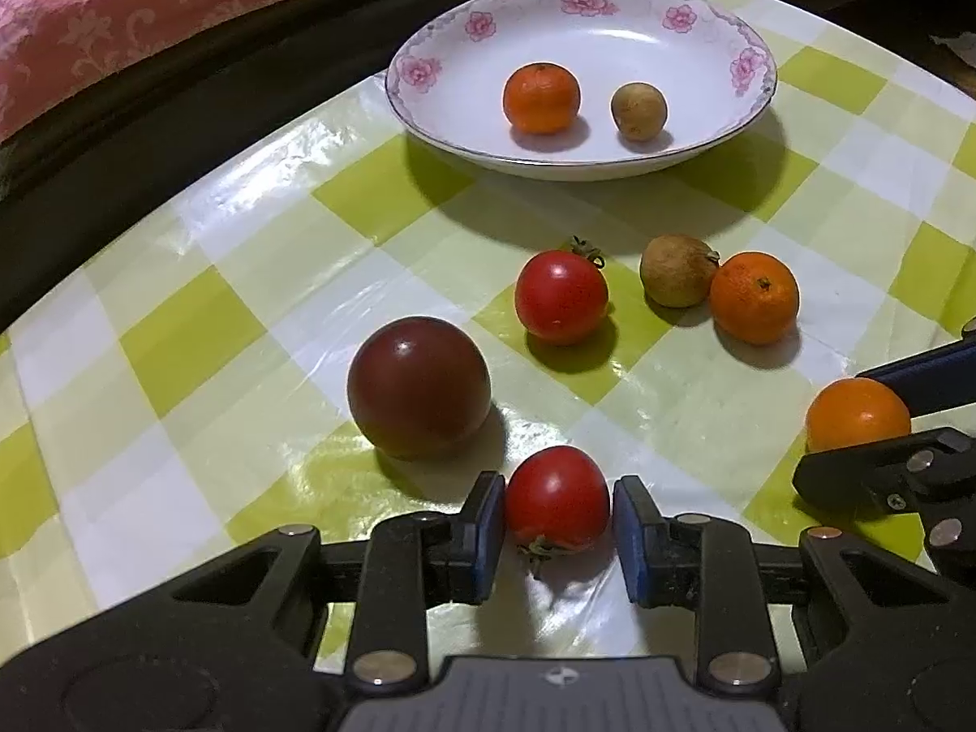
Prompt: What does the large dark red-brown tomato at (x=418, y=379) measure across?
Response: About 4.1 centimetres.

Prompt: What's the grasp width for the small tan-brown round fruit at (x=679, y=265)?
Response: About 2.6 centimetres.

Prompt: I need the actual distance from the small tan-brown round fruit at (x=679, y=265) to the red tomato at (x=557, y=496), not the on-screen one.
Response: About 9.5 centimetres.

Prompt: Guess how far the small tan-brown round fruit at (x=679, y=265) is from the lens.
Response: About 20.0 centimetres.

